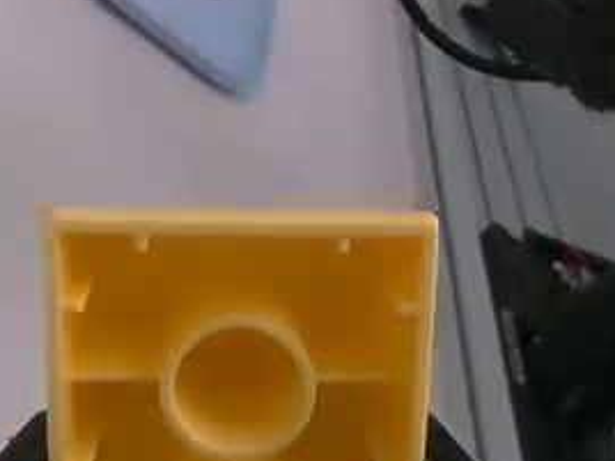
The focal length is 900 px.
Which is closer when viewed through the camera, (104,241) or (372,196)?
(104,241)

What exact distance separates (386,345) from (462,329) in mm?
462

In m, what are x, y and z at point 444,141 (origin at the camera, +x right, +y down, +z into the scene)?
(0.104, -0.070, 0.700)

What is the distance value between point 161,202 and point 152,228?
353 mm

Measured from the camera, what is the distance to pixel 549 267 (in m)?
0.63

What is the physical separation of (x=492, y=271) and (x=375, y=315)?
1.689 ft

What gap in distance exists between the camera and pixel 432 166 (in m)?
0.69

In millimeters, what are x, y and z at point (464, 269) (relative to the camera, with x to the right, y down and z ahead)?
(98, 23, 584)

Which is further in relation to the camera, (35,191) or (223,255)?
(35,191)

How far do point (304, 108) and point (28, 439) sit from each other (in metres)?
0.52

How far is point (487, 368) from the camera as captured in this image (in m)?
0.51

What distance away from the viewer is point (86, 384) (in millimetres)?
80

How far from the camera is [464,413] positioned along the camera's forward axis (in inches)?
18.93

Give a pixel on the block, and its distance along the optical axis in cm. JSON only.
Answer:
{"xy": [239, 425], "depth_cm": 8.2}

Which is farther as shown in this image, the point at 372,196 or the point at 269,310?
the point at 372,196

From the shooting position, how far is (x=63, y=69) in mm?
429

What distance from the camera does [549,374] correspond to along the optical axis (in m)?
0.51

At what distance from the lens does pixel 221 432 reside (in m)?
0.08
